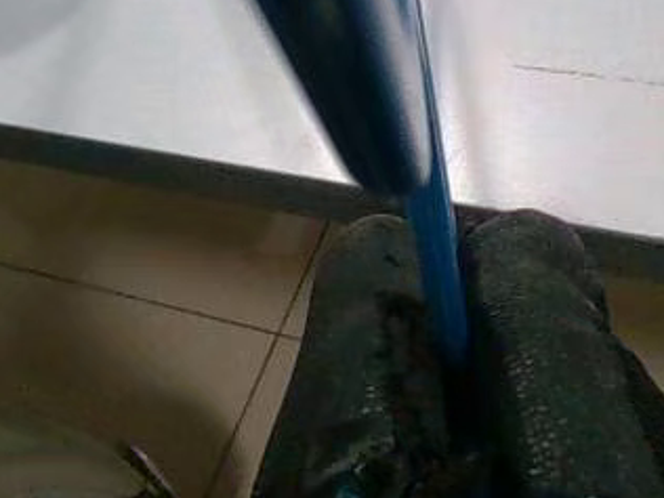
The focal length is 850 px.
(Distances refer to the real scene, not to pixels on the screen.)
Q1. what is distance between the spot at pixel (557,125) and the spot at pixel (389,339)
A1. 12.1 cm

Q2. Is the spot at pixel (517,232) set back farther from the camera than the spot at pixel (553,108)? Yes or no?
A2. No

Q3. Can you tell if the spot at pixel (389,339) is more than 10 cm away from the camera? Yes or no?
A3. No

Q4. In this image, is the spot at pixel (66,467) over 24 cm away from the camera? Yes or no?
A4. Yes

